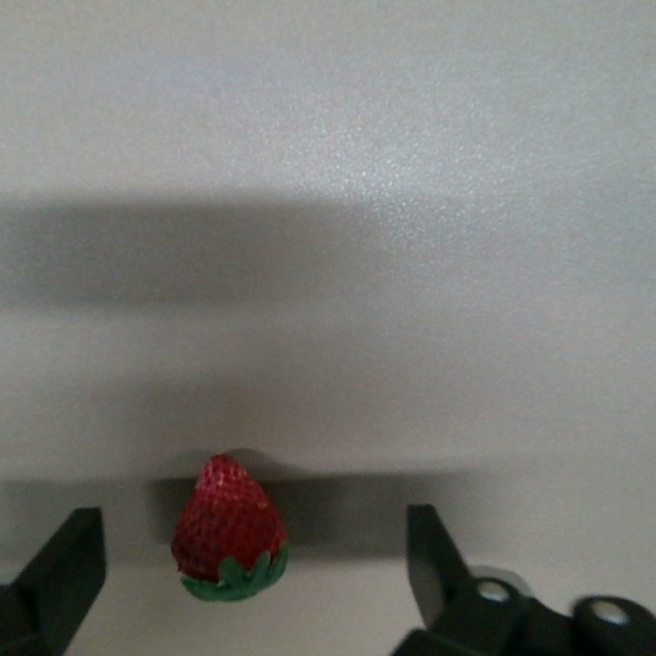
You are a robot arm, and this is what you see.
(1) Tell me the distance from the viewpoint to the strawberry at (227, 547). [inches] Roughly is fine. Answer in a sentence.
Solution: From the look of it, the strawberry at (227, 547) is 5 inches from the camera.
